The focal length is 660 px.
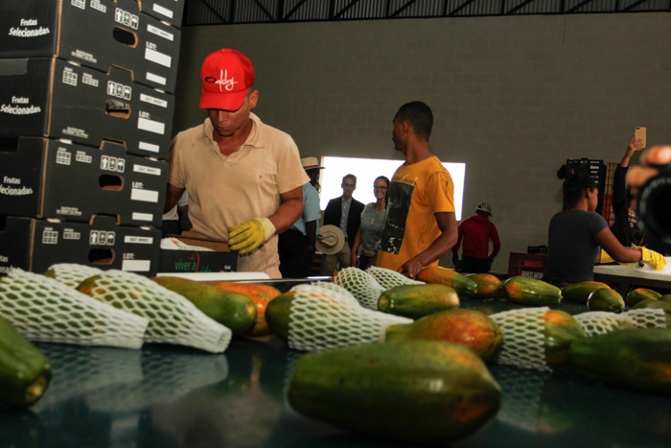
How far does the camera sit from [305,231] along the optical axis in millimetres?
6324

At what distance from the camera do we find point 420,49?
1164 cm

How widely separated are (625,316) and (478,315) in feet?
1.74

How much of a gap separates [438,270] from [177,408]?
176 cm

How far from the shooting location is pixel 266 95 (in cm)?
1270

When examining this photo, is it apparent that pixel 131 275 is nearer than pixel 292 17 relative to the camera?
Yes

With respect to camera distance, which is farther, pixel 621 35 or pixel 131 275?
pixel 621 35

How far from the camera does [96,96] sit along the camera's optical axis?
78.3 inches

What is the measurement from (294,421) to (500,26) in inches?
446

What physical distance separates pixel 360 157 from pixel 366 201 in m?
0.82

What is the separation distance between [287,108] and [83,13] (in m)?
10.7

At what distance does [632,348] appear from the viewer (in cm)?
96

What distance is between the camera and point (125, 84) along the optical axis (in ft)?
6.89

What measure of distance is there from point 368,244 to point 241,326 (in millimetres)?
6925

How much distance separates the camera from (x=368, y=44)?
12.0 metres

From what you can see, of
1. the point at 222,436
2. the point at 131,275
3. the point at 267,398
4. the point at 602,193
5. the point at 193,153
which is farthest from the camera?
the point at 602,193

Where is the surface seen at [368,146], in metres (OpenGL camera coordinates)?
(0.60, 1.41, -11.88)

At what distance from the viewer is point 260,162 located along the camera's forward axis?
10.3 feet

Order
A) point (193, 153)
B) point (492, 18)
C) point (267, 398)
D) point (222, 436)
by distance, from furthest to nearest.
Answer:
point (492, 18) → point (193, 153) → point (267, 398) → point (222, 436)

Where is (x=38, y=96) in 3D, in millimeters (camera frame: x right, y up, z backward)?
(-843, 362, -1861)

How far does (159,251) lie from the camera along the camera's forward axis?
2297 millimetres

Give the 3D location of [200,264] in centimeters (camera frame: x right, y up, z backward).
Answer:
(-51, -15, -248)

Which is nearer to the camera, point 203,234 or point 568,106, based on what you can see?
point 203,234
